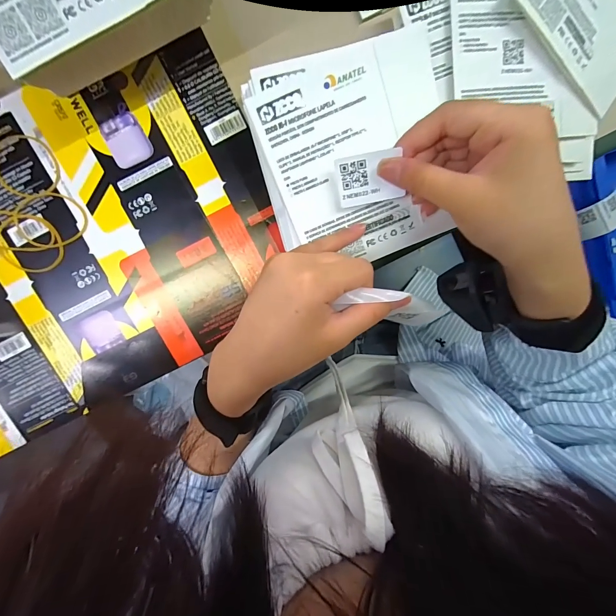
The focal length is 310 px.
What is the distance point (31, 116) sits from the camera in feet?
0.779

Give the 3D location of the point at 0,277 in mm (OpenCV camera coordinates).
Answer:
(-248, -24, 253)

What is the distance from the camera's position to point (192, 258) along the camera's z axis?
0.258 m

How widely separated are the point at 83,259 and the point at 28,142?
0.308ft

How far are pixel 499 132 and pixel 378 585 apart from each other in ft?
0.694

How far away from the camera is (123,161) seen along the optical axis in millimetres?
245

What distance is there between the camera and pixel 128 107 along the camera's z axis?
9.39 inches

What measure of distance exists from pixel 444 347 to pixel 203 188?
0.334 meters

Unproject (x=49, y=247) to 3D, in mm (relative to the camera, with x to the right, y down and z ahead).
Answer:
(-205, -48, 249)

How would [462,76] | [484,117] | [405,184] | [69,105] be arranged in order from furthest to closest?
1. [69,105]
2. [462,76]
3. [405,184]
4. [484,117]

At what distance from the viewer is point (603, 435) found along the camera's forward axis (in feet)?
0.680

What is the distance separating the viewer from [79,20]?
0.161 meters

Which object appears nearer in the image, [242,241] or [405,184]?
[405,184]

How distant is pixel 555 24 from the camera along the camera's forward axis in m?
0.209

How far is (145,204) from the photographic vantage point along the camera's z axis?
0.250 metres

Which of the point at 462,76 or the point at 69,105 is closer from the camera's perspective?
the point at 462,76

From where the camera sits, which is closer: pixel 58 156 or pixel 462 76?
pixel 462 76

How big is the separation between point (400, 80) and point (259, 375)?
19.4 cm

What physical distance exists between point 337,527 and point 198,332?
0.177 metres

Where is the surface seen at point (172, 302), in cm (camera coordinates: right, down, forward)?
(-11.4, -0.5, 26.3)

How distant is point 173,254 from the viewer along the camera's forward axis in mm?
257

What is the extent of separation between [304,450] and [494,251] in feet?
0.564

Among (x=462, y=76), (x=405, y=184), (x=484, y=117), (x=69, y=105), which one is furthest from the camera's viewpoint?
(x=69, y=105)
